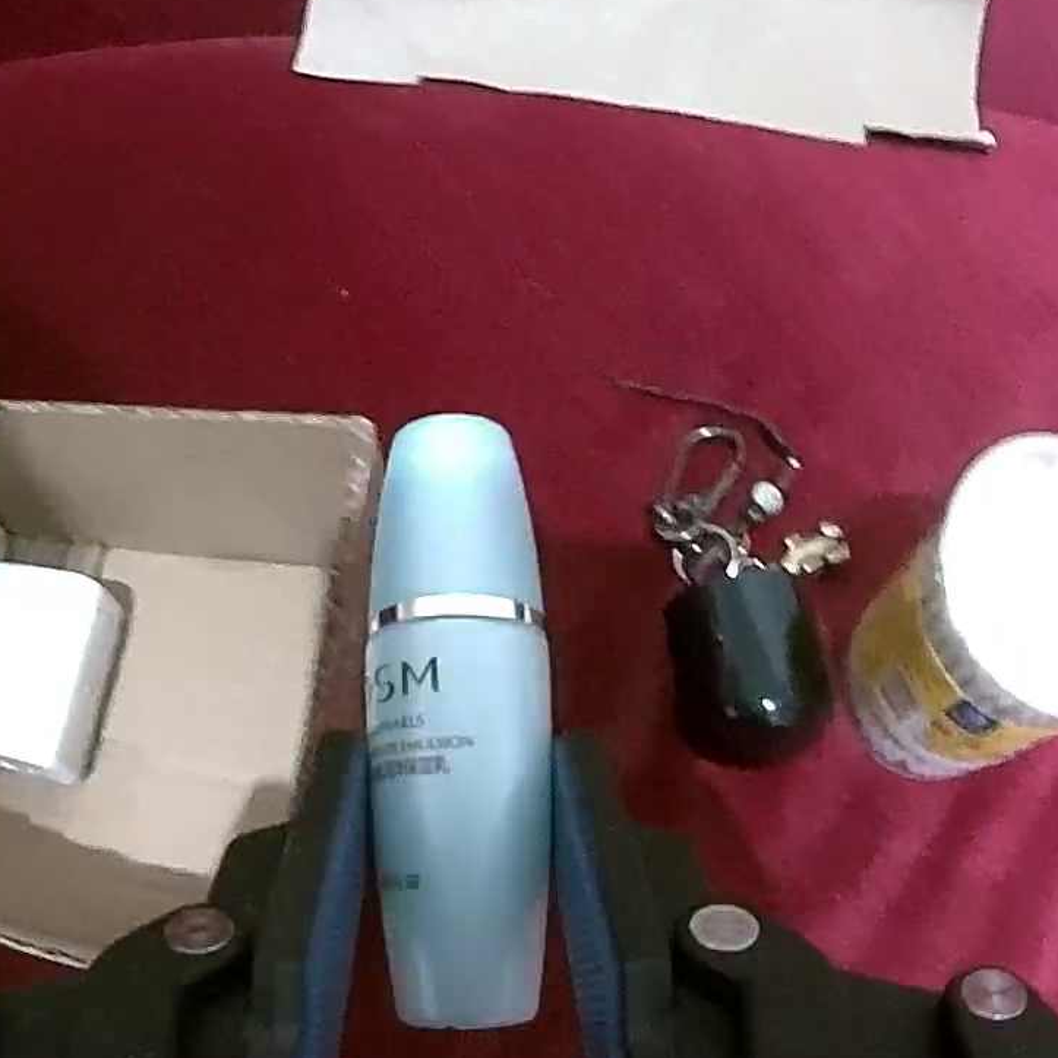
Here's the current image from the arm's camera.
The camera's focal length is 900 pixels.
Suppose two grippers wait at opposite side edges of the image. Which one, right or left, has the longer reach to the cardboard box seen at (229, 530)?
Right
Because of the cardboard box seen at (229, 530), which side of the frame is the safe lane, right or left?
Right
